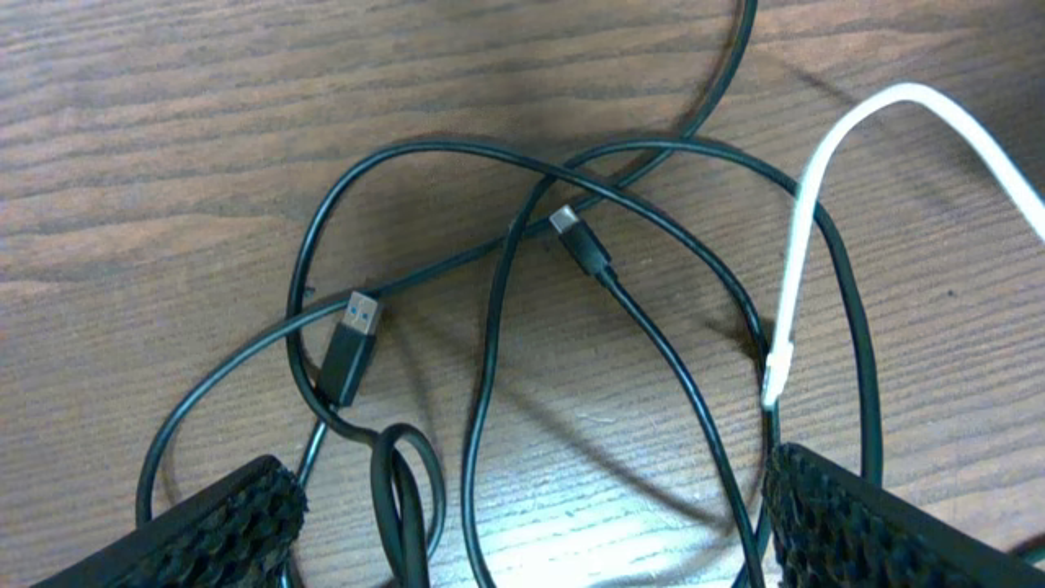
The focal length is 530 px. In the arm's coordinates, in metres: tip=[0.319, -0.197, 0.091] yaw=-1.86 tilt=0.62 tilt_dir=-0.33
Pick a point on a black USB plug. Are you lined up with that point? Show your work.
Black USB plug: pixel (350, 350)
Going straight down, the gripper lands at: (515, 431)
Offset right in the picture ≈ -0.057 m
Offset up in the picture ≈ 0.028 m
Picture right, in the arm's axes = (cos(yaw), sin(yaw)) = (cos(-1.86), sin(-1.86)) = (-0.285, -0.958)
Picture up, in the arm's axes = (-sin(yaw), cos(yaw)) = (0.958, -0.285)
Move = offset right · picture right + offset up · picture up = -0.057 · (-0.285, -0.958) + 0.028 · (0.958, -0.285) = (0.043, 0.047) m
Target = tip + move = (0.319, -0.197) + (0.043, 0.047) = (0.362, -0.150) m
Distance to move = √(0.043² + 0.047²) = 0.064 m
Lined up (within 0.02 m)? 0.064 ≥ 0.02, so no
